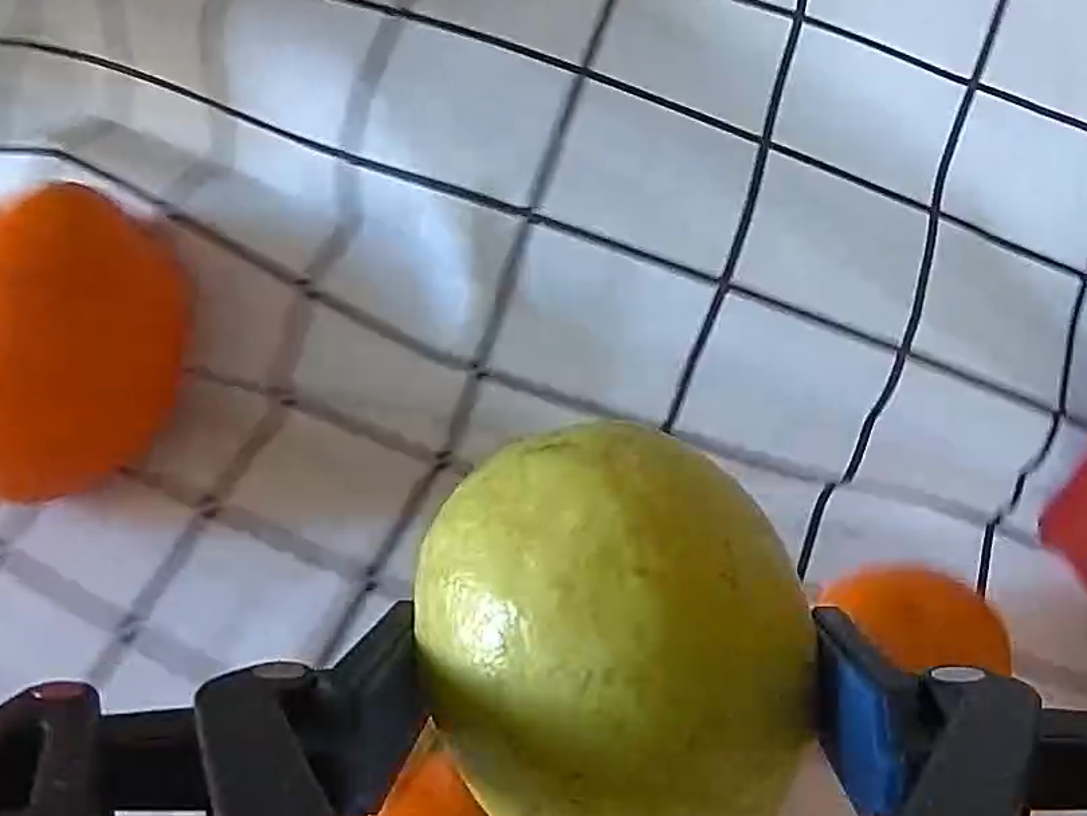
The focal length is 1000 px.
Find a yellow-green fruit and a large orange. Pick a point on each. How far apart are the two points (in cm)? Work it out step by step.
Yellow-green fruit: at (603, 638), depth ~ 10.2 cm
Large orange: at (46, 344), depth ~ 20.1 cm
Offset across the image ~ 13.3 cm
Depth offset = 20.1 - 10.2 = 9.9 cm
Distance = sqrt(offset across the image**2 + depth offset**2) = sqrt(13.3**2 + 9.9**2) = 16.6 cm
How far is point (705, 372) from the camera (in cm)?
23.7
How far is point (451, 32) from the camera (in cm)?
22.7
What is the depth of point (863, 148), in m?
0.24
